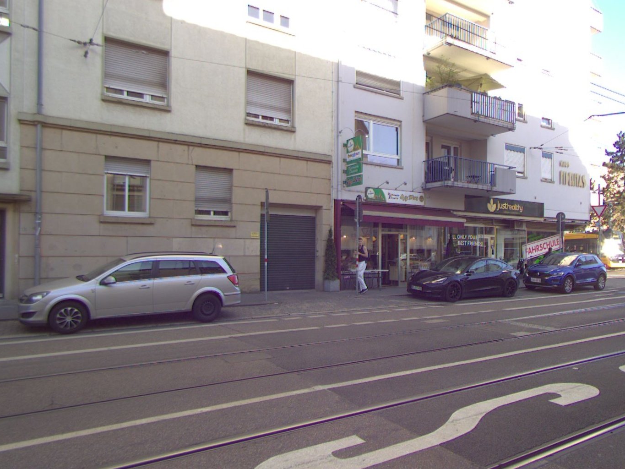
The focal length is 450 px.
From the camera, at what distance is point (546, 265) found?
56.5ft

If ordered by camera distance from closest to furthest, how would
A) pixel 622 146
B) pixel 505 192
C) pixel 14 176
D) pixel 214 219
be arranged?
pixel 14 176 → pixel 214 219 → pixel 505 192 → pixel 622 146

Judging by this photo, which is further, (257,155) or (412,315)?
(257,155)

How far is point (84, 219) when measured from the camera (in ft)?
42.3

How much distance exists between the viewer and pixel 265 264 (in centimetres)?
1580

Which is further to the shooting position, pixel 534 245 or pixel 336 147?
pixel 534 245

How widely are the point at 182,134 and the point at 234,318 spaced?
20.8 feet

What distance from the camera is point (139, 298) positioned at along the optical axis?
9.84 meters

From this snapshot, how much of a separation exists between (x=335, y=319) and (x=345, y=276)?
7.62m

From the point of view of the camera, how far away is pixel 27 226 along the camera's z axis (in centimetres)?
1228

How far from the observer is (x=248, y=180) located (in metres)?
15.2

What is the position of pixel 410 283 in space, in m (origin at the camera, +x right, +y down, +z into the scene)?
(3.27, 1.57, 14.77)

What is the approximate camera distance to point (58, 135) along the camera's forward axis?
1266 centimetres

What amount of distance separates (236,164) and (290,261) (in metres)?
3.77

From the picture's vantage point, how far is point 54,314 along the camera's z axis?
910cm

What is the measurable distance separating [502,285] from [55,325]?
529 inches

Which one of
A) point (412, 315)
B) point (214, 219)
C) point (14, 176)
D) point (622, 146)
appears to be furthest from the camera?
point (622, 146)

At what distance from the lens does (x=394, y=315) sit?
1045cm

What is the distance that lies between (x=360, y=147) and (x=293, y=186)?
136 inches

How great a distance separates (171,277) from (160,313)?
1.45 m

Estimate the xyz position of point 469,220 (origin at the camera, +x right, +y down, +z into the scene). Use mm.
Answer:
(7586, -672, 21262)

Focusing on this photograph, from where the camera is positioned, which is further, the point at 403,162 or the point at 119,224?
the point at 403,162

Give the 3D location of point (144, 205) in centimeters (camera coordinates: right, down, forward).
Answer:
(-492, -83, 1385)
